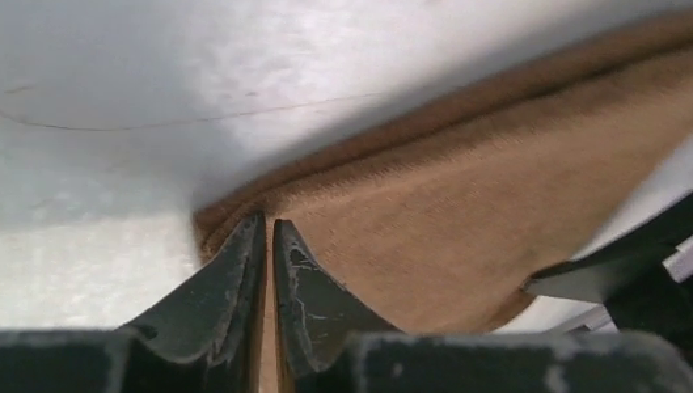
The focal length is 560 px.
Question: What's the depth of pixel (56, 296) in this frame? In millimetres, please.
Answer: 130

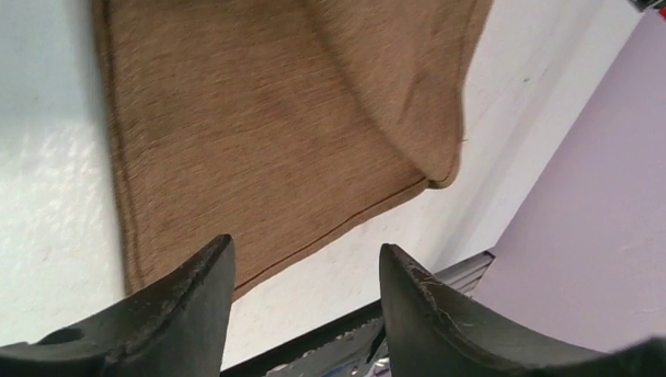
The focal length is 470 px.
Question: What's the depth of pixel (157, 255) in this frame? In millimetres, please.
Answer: 193

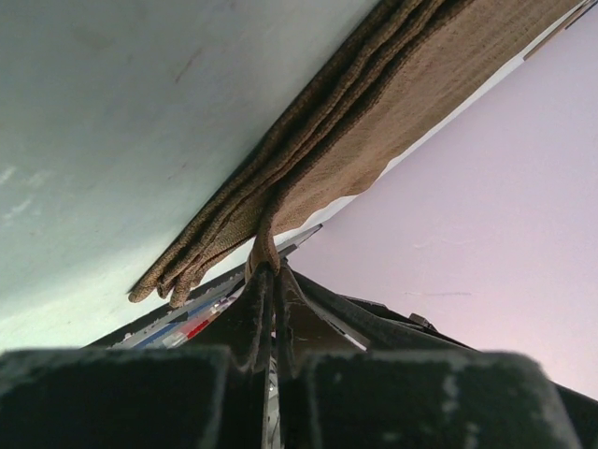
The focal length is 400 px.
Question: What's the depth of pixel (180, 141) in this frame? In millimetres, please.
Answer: 68

